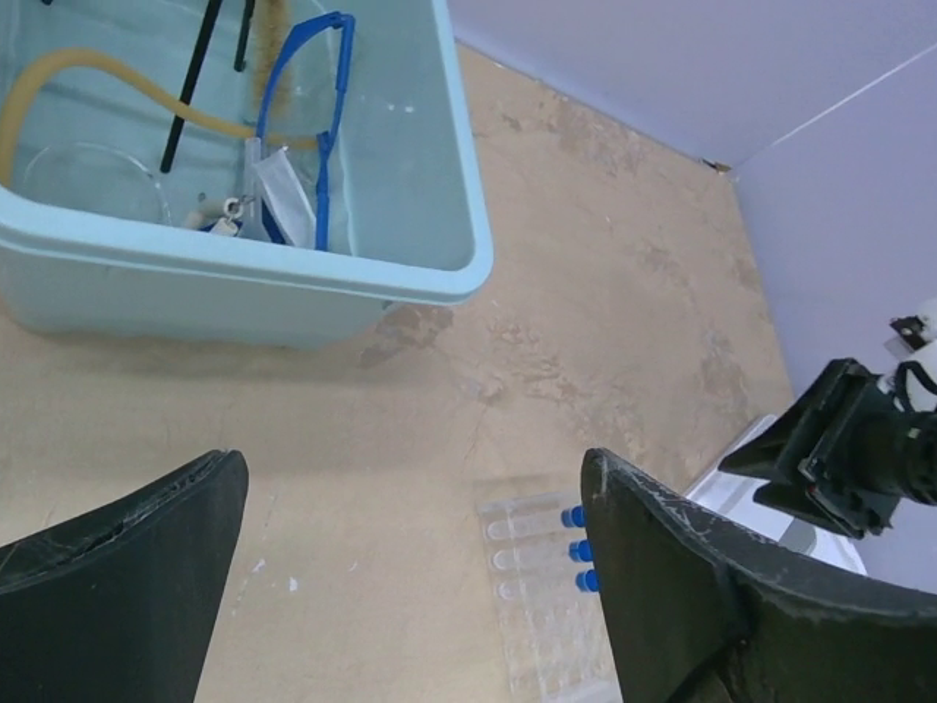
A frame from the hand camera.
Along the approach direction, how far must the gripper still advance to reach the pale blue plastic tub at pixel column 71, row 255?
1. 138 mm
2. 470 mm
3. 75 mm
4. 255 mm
3
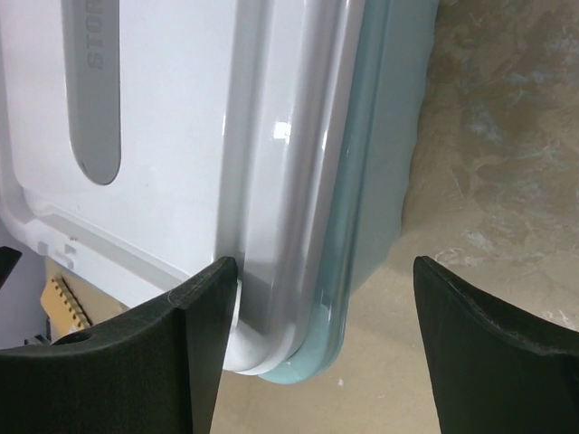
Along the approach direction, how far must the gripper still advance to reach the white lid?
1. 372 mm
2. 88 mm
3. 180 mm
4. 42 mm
4
